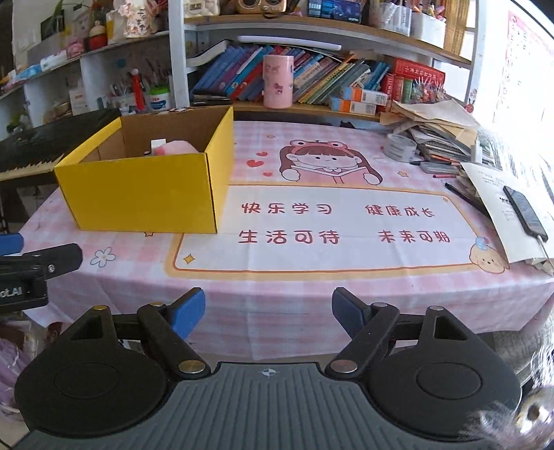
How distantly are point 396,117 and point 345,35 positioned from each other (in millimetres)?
337

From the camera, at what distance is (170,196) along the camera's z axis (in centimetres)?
29.9

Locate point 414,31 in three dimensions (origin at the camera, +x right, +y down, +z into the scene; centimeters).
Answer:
(42.9, -57.8, 49.0)

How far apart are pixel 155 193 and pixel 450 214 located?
494 millimetres

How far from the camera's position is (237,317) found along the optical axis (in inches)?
11.81

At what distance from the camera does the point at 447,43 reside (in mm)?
513

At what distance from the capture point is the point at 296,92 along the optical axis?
73.2 cm

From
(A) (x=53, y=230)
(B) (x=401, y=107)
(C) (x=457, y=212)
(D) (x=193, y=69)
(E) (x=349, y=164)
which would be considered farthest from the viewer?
(D) (x=193, y=69)

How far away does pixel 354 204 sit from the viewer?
405 mm

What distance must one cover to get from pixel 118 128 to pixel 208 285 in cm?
37.5

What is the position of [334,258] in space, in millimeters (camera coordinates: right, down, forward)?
(83, 35, 314)

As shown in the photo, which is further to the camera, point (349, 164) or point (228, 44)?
point (228, 44)

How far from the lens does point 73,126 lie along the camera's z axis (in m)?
0.64

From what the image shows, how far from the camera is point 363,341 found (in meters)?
0.07

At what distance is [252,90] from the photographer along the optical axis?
72.9cm

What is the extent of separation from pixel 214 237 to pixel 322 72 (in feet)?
2.16

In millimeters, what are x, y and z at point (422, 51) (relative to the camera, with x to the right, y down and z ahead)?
(530, -611, 602)

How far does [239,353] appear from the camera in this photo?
372mm

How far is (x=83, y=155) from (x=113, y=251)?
170 millimetres

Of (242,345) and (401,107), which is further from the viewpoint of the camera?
(401,107)

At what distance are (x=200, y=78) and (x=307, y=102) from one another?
0.36m

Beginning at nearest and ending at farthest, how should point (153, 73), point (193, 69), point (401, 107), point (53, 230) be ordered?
1. point (53, 230)
2. point (401, 107)
3. point (193, 69)
4. point (153, 73)

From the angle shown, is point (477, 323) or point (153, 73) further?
point (153, 73)
